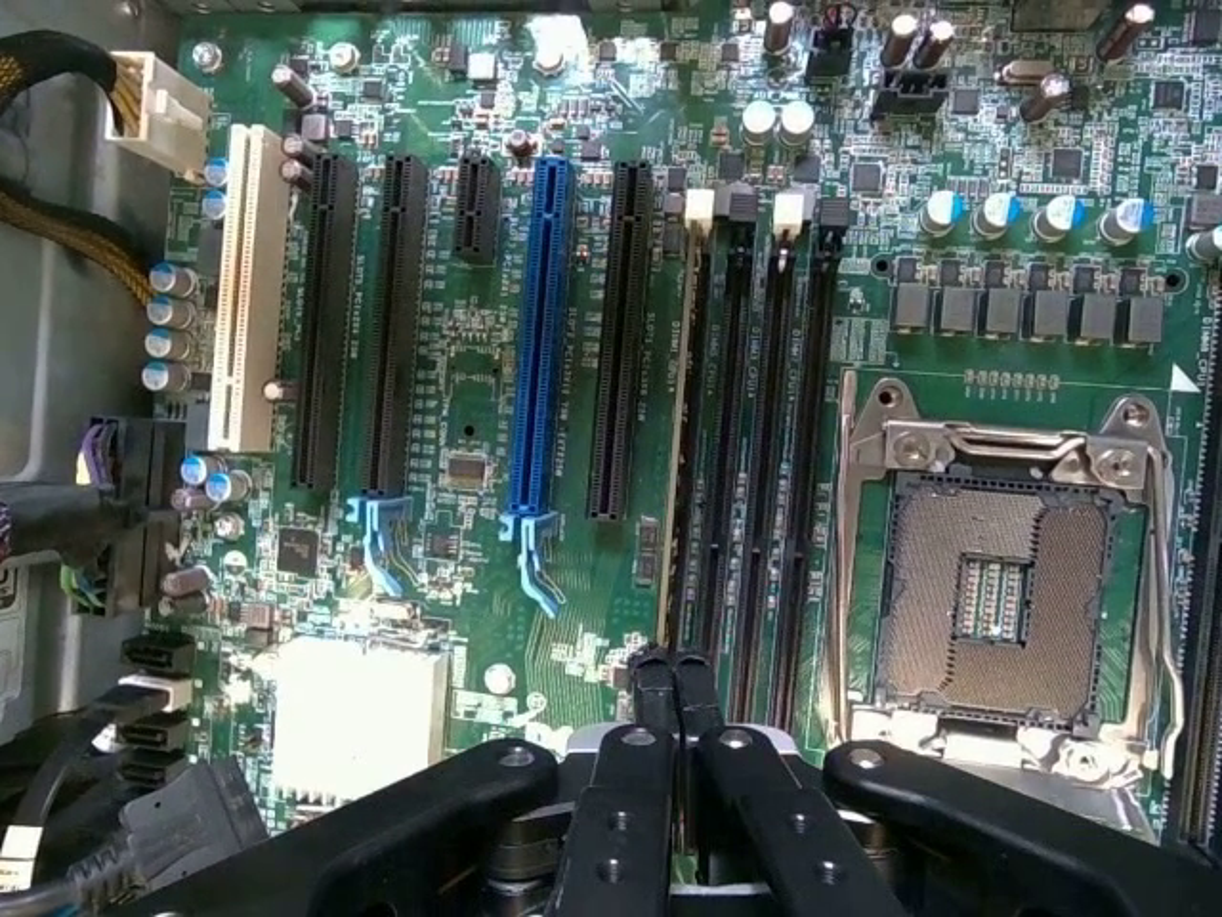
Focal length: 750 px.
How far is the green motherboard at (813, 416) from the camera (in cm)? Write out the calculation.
True size ≈ 23.5 cm
Edge pixels: (273, 413), (1205, 419)
Size in pixels = √((1205 - 273)² + (419 - 413)²) = 932 px
Depth = focal length · true size / size in pixels = 750 · 23.5 / 932 = 18.9 cm
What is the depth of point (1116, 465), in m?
0.173
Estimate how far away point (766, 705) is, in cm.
18.6
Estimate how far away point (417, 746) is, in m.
0.196
